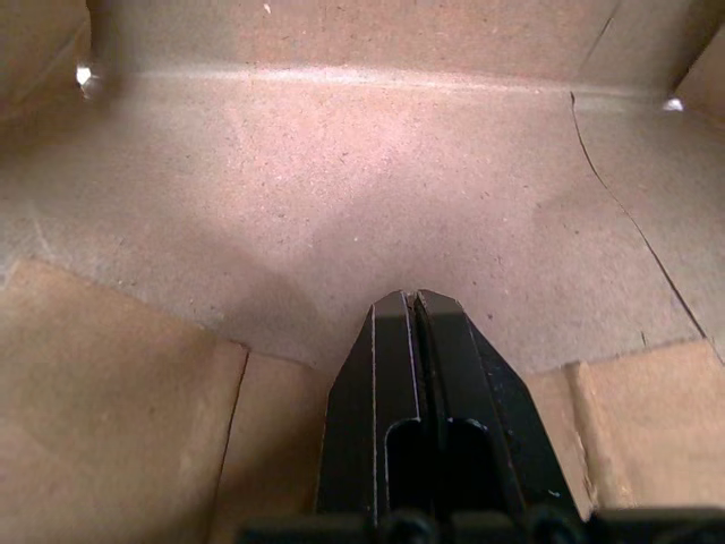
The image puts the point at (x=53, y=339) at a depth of 0.084 m.
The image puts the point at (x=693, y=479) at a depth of 0.084 m.
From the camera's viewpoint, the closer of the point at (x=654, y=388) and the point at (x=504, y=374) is the point at (x=504, y=374).
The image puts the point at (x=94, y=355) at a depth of 0.084 m.
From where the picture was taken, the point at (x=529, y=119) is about 0.151 m away.
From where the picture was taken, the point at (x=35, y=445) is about 0.072 m away.
